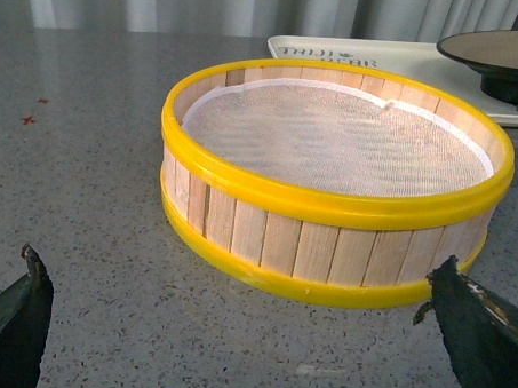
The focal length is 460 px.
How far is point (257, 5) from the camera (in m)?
0.68
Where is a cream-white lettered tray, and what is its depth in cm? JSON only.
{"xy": [417, 60], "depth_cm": 66.1}
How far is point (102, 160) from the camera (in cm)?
36.4
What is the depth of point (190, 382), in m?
0.20
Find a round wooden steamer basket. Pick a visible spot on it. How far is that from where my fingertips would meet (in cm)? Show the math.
Where the fingertips would meet: pixel (237, 282), depth ~ 10.2 cm
Round wooden steamer basket: pixel (301, 243), depth ~ 22.2 cm
Ahead = object depth - fingertip depth = 22.2 - 10.2 = 12.0 cm
Right of the fingertips ~ 4.2 cm
Down from the fingertips ~ 0.6 cm
Straight-line distance = sqrt(ahead**2 + right**2 + down**2) = sqrt(12.0**2 + 4.2**2 + 0.6**2) = 12.7 cm
